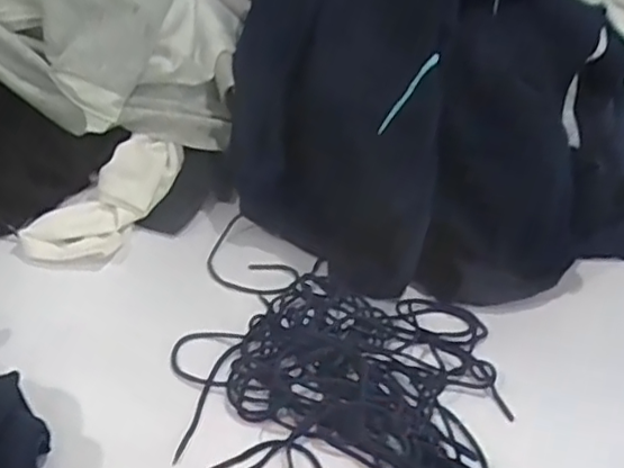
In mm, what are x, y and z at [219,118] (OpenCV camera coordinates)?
(-121, -151, 902)

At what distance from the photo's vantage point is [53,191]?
2.742ft

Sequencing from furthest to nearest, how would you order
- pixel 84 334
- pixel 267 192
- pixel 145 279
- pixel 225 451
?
pixel 267 192
pixel 145 279
pixel 84 334
pixel 225 451

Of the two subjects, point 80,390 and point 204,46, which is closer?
point 80,390

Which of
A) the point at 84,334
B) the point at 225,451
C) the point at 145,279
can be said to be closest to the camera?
the point at 225,451

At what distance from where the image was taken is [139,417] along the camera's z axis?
0.607 metres

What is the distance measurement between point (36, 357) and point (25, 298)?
8.8cm

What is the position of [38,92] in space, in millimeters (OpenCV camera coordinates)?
(-328, -170, 820)

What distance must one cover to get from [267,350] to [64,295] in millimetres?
225

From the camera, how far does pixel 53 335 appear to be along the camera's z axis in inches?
26.26

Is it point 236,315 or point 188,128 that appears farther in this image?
point 188,128

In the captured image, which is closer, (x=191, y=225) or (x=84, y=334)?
(x=84, y=334)

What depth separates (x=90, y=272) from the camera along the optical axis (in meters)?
0.750

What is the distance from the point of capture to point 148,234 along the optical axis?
0.806m

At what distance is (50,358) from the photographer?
2.109 ft

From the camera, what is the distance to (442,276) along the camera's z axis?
839 mm

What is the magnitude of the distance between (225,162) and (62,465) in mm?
442

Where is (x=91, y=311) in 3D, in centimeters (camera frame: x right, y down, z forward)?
(-22.7, 7.9, 70.3)

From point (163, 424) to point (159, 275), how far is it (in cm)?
20.2

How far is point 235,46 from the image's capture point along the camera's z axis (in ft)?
3.049

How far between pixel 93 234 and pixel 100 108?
14.9 centimetres

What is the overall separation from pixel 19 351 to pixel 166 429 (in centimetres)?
16.5

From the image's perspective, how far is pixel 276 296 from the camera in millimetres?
757
